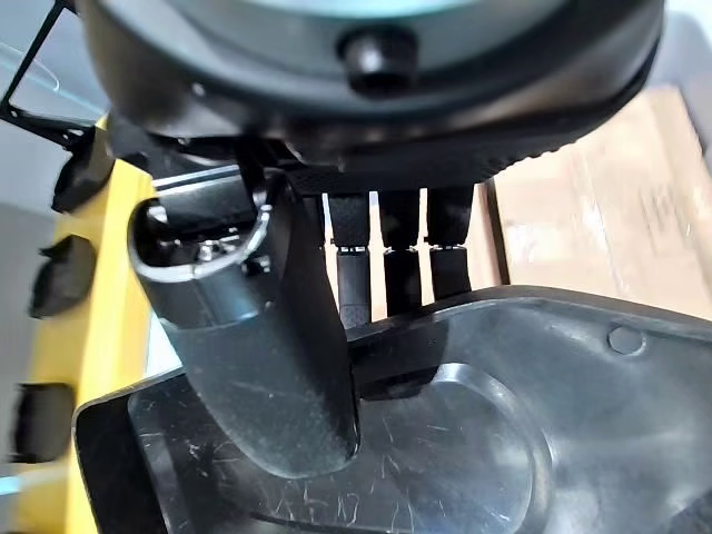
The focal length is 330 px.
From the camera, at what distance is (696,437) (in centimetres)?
10.7

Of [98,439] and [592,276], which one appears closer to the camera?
[98,439]

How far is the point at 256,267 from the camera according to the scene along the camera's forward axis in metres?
0.06

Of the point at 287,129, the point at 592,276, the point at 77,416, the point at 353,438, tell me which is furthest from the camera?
the point at 592,276

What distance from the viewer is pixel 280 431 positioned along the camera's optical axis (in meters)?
0.08

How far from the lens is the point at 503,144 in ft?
0.20

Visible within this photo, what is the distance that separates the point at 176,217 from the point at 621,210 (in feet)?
1.48

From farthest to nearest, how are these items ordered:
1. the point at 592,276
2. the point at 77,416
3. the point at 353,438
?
the point at 592,276 > the point at 77,416 > the point at 353,438

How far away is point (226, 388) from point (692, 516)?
5.95 inches

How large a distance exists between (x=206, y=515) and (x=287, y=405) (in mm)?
147

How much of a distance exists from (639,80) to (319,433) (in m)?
0.10

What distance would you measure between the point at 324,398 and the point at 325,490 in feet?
0.23

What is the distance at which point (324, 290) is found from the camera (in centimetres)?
7.9

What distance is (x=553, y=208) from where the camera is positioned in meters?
0.41

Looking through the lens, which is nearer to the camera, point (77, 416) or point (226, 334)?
point (226, 334)

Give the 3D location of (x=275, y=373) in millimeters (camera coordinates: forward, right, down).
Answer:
(71, -16, 20)

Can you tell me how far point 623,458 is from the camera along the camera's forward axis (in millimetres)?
115

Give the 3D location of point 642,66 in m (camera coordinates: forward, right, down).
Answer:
(0.053, 0.046, -0.034)

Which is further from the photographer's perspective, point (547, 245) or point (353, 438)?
point (547, 245)

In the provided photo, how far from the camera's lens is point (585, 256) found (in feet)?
1.23

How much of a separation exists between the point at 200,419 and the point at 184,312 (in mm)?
116

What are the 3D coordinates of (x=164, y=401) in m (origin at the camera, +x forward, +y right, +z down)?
(0.160, -0.089, 0.058)

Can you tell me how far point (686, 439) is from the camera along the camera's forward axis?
0.355 ft
